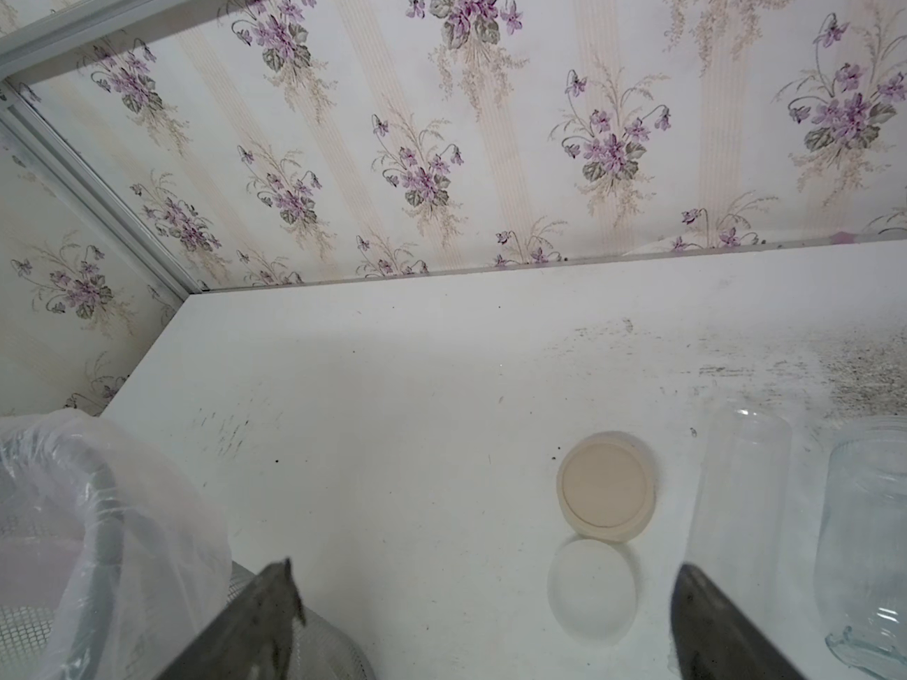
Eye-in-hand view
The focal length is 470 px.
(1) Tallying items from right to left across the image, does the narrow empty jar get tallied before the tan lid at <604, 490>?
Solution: yes
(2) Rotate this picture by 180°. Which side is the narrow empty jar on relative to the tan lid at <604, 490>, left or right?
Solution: left
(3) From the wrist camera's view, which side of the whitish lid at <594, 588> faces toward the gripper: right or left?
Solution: left
